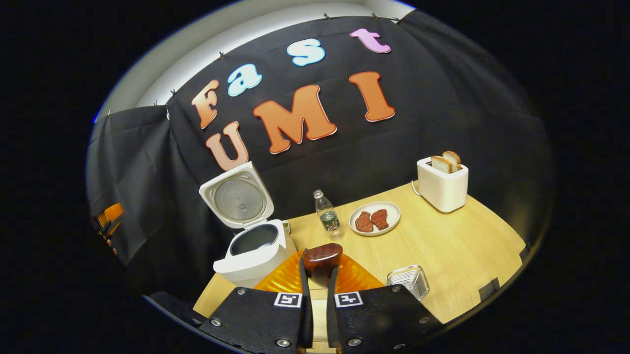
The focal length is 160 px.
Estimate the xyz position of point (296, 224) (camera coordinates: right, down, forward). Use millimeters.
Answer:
(-107, 255, 774)

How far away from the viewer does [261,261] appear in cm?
30.2

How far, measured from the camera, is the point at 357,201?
800 millimetres

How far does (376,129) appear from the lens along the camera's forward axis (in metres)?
0.691

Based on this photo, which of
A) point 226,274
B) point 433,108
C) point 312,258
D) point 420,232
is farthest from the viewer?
point 433,108

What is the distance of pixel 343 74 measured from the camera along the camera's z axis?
600 millimetres

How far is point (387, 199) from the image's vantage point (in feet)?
2.251

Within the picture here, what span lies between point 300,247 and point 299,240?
0.049 meters

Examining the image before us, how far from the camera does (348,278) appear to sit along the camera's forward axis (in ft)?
0.267

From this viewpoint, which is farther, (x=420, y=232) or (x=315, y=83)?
(x=315, y=83)

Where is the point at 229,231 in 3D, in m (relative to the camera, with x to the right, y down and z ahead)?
(-0.700, 0.463, 1.068)

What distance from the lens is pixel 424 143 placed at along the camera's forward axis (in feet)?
2.224

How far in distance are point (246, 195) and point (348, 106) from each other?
62.9 cm

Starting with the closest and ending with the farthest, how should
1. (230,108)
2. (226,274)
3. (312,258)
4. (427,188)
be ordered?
1. (312,258)
2. (226,274)
3. (427,188)
4. (230,108)

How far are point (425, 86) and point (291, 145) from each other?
83.0cm

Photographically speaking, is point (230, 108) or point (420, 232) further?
point (230, 108)

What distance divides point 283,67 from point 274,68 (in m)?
0.048

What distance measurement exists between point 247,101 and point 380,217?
0.909 metres

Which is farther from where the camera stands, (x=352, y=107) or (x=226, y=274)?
(x=352, y=107)

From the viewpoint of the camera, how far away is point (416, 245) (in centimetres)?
36.2

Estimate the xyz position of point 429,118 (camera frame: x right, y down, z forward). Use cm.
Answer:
(59.5, -37.4, 61.8)

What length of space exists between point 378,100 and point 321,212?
64.2cm

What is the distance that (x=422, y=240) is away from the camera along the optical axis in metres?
0.367
